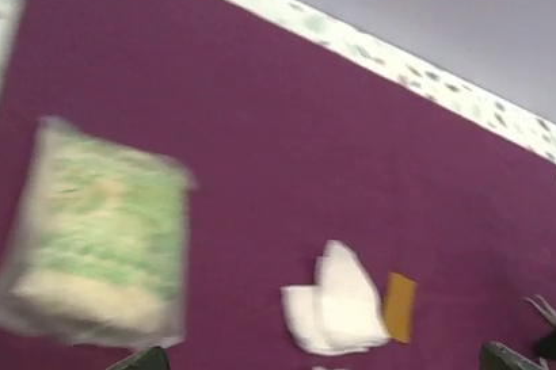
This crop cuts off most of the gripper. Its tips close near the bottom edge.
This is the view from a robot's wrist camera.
I need to center on the green packet at (94, 251). Shift left or right? Tell me briefly.
Left, that's it.
What is the depth gap between the gripper fingertips and the green packet at (94, 251), along the approach direction only, in inches? Tell me briefly.
Still 4.0 inches.
